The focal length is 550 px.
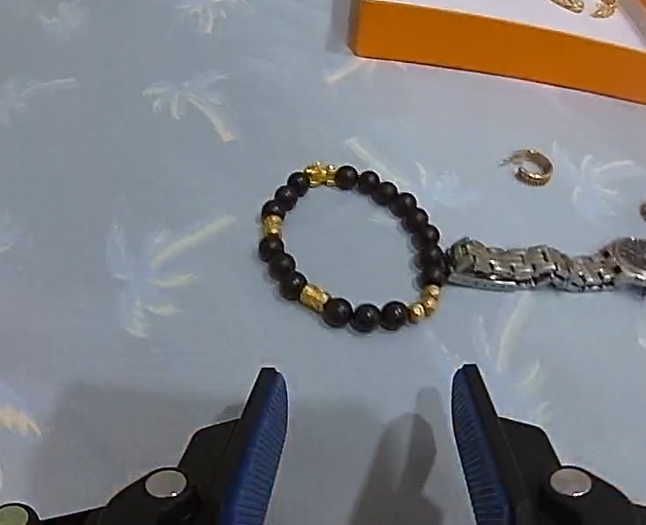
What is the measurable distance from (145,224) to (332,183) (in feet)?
0.222

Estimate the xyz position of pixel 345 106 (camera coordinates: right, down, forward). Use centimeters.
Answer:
(0.9, -6.7, 22.7)

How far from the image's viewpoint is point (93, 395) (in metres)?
0.137

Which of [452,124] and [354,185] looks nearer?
[354,185]

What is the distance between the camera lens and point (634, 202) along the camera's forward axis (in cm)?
20.0

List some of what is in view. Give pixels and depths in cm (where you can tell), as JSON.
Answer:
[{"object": "orange tray", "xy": [531, 54], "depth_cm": 24.2}, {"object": "black bead bracelet", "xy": [354, 250]}, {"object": "small hoop", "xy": [531, 166]}, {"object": "silver watch", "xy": [562, 266], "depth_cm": 16.6}]

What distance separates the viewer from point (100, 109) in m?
0.218

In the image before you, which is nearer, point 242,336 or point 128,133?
point 242,336

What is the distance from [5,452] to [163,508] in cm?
8.1

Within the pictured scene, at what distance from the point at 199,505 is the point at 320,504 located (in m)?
0.053

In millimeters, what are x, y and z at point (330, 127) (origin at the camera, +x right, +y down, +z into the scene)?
(3, -55, 216)

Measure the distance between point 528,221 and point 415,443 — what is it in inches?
3.84

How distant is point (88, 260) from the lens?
0.166m

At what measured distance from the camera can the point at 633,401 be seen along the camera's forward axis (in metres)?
0.142

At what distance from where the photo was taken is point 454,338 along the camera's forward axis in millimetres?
156

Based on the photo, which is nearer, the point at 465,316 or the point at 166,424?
the point at 166,424

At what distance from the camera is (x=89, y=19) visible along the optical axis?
0.887 ft

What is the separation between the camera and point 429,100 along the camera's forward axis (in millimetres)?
235
